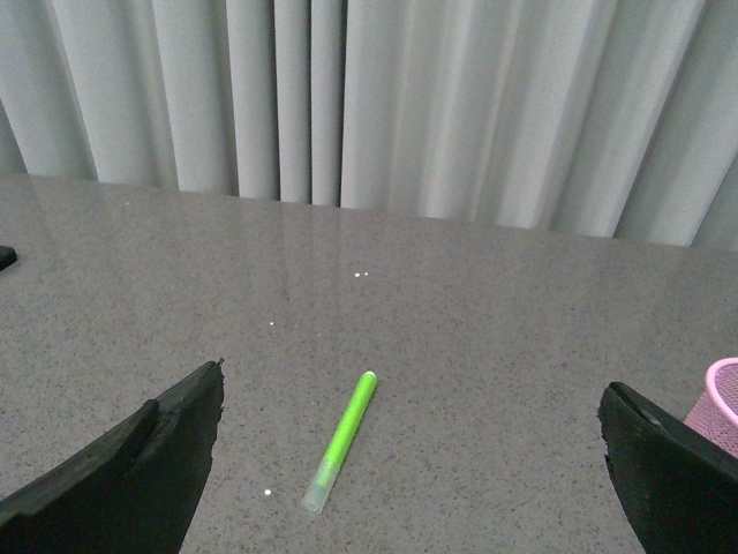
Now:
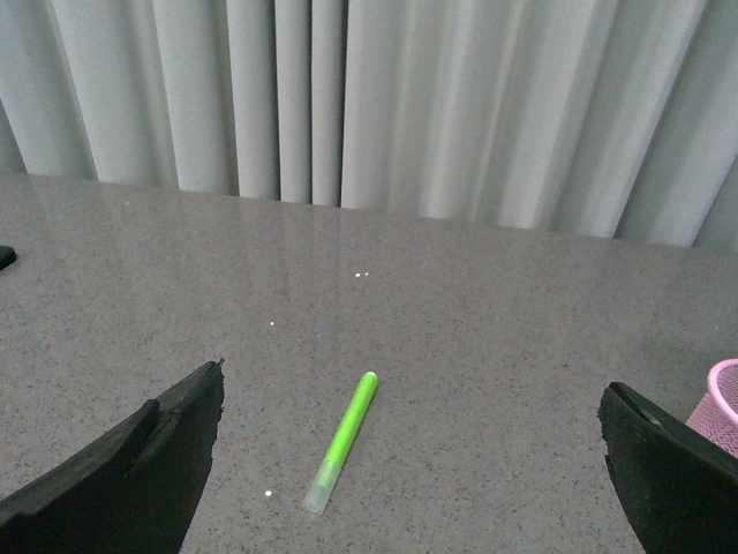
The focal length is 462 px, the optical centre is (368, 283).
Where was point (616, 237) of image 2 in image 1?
[615, 236]
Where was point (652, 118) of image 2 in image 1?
[651, 117]
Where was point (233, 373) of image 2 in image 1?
[233, 372]
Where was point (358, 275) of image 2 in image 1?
[357, 275]
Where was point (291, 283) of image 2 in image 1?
[290, 283]
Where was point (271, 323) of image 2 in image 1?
[271, 323]
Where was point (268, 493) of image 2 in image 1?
[267, 492]
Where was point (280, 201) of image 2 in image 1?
[280, 201]
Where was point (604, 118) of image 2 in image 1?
[603, 117]
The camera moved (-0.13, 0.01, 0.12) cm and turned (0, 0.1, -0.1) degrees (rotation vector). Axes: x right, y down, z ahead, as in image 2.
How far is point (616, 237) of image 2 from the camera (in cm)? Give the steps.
In image 1: (615, 236)
Lens distortion: small
With the camera's turn undone = (615, 236) rotated by (0, -0.1, 0.1) degrees = (614, 236)
Disparity in x = 614 - 616 = -2 px, too small to triangulate
Estimated depth: about 72.7 cm
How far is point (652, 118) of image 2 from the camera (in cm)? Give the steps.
In image 1: (651, 117)
Lens distortion: small
With the camera's turn undone = (651, 117) rotated by (0, -0.1, 0.1) degrees = (650, 118)
Disparity in x = 650 - 652 = -2 px, too small to triangulate
Estimated depth: about 60.2 cm
